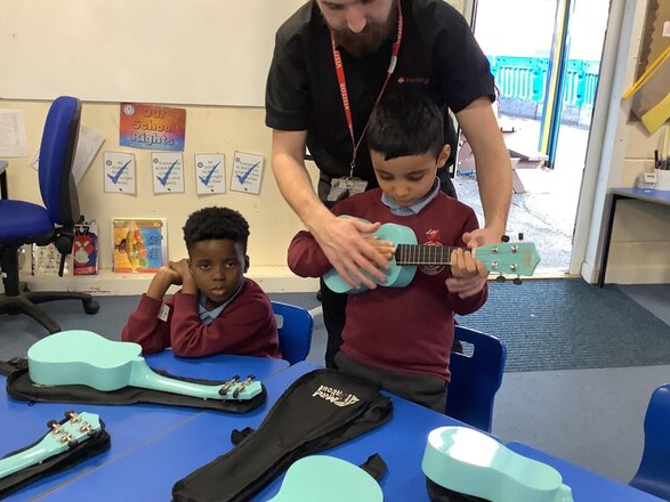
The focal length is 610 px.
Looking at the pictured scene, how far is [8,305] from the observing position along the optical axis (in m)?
3.09

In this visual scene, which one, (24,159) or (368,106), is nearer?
(368,106)

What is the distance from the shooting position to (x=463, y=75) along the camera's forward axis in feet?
4.97

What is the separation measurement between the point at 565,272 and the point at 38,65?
345cm

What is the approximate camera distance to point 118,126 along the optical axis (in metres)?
3.41

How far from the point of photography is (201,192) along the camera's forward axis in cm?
358

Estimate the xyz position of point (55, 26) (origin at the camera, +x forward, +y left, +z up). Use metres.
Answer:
(3.19, 1.44, 1.15)

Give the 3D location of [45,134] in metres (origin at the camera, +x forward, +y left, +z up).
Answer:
(2.94, 1.37, 0.55)

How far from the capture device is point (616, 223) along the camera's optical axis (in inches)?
154

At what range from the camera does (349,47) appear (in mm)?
1491

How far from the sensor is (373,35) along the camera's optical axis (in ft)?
4.72

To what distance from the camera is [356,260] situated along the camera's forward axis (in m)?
1.28

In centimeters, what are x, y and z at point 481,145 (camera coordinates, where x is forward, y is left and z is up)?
(155, -38, 27)

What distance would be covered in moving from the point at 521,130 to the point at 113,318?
6872 mm

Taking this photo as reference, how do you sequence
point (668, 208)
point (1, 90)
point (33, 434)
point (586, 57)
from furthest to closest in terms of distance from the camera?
1. point (586, 57)
2. point (668, 208)
3. point (1, 90)
4. point (33, 434)

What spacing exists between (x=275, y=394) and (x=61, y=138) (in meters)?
2.07

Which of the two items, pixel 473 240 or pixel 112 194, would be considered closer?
pixel 473 240

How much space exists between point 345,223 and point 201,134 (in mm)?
2379

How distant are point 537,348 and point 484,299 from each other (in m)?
1.88

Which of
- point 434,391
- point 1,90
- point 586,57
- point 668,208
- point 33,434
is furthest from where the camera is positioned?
point 586,57

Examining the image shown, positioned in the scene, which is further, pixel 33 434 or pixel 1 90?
pixel 1 90

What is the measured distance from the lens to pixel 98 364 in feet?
4.21

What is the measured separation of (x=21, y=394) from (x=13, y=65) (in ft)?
8.32
